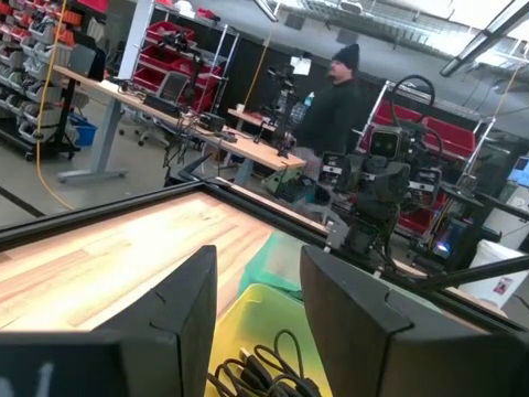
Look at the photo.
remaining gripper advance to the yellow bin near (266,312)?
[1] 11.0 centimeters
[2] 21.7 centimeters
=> [2]
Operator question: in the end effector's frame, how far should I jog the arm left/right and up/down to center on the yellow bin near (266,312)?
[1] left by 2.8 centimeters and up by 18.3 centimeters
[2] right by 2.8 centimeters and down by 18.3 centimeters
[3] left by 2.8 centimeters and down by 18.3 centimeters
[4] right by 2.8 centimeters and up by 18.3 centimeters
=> [2]
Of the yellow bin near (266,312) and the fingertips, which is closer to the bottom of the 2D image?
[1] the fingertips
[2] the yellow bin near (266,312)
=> [2]
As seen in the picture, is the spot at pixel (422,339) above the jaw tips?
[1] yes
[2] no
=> [2]
